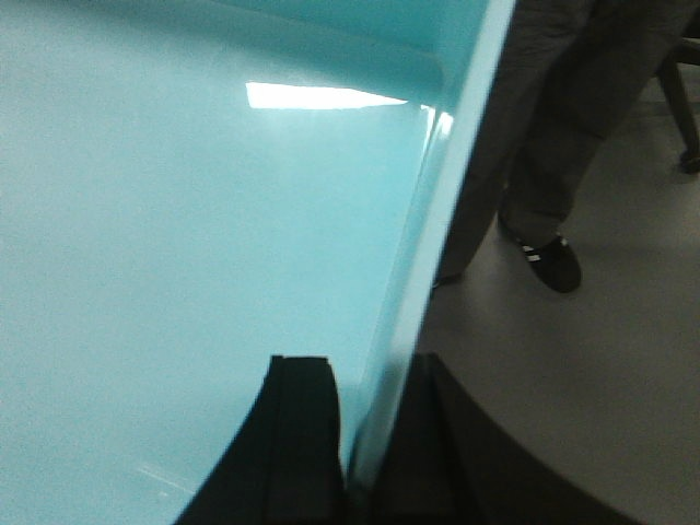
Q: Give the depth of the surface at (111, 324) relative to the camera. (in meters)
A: It's about 0.200 m away.
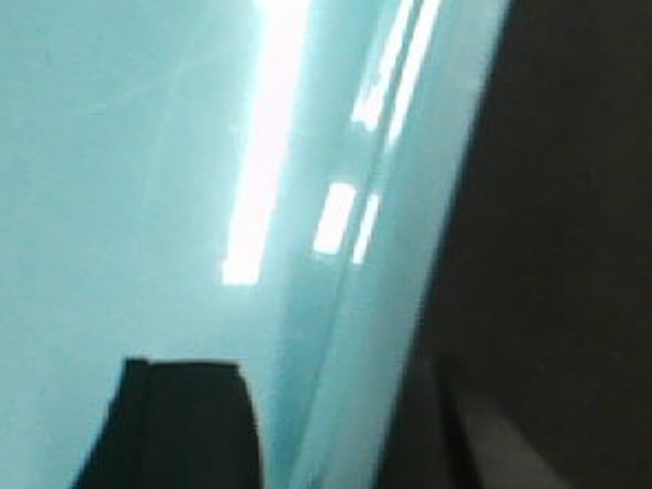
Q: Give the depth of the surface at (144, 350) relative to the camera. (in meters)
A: It's about 0.191 m away.
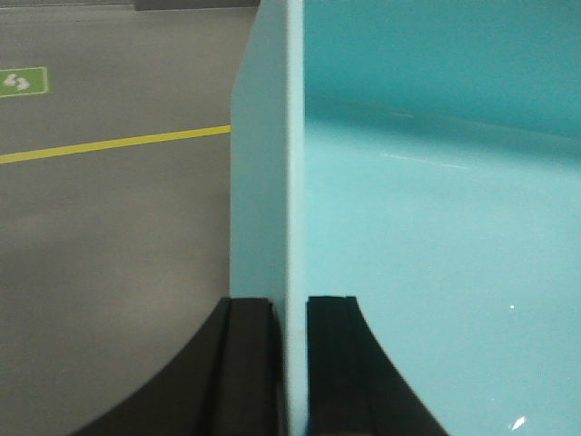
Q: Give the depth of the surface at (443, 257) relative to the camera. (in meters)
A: It's about 0.229 m away.
